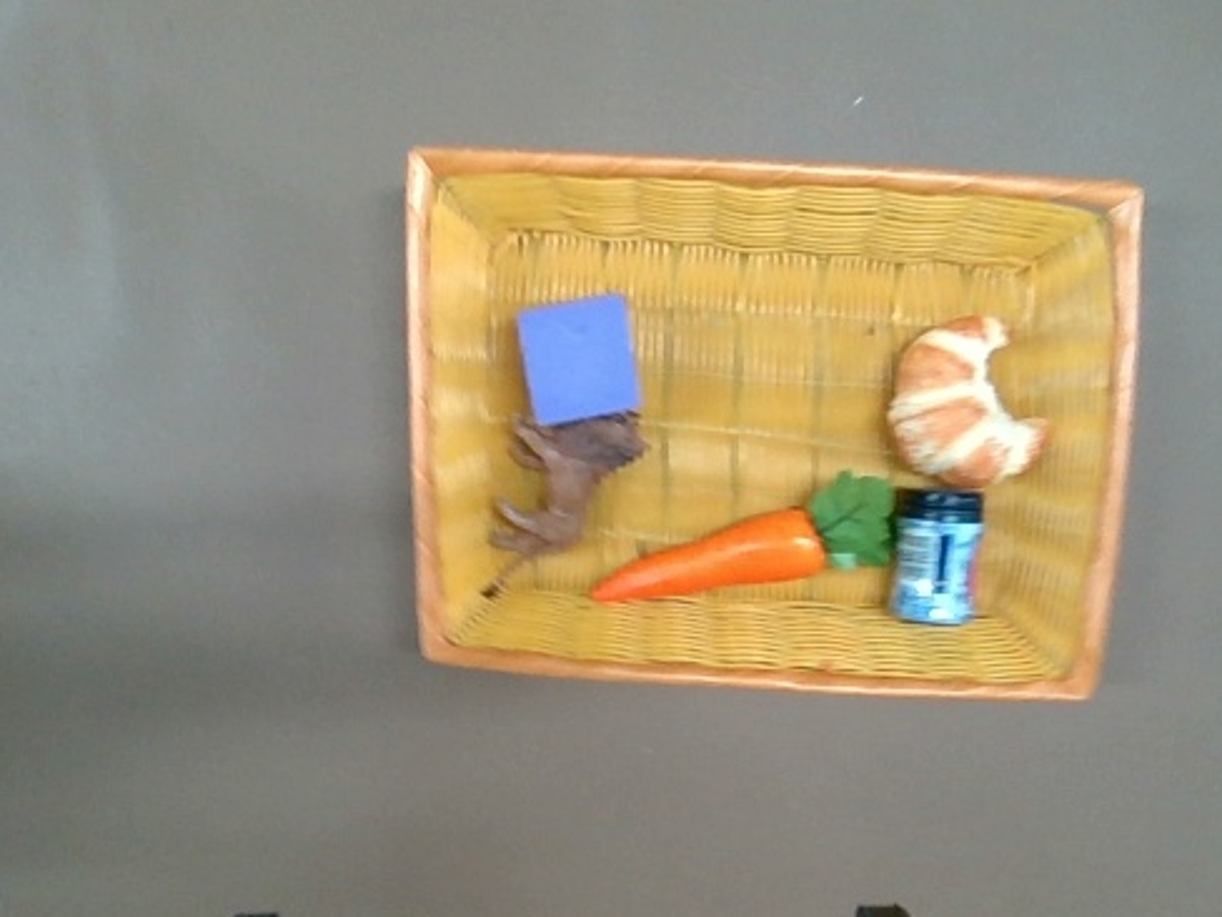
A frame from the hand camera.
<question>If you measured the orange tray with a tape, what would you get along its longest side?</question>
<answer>39.6 centimetres.</answer>
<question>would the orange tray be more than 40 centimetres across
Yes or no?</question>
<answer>No.</answer>
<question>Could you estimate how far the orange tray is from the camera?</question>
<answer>56.1 centimetres.</answer>
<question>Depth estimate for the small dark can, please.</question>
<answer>56.2 centimetres.</answer>
